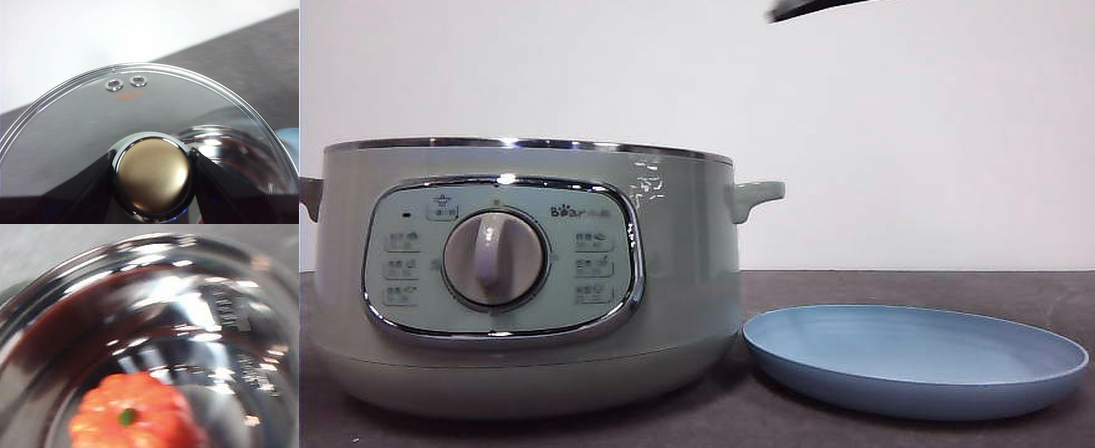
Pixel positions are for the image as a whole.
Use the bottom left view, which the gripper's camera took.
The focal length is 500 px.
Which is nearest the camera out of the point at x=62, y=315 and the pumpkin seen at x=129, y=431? pumpkin seen at x=129, y=431
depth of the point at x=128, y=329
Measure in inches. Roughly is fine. 15
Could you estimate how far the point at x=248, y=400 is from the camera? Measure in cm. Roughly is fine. 37
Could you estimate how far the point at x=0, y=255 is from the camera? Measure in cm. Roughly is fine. 62
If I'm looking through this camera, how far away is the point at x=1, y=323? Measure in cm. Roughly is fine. 35
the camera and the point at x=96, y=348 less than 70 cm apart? yes
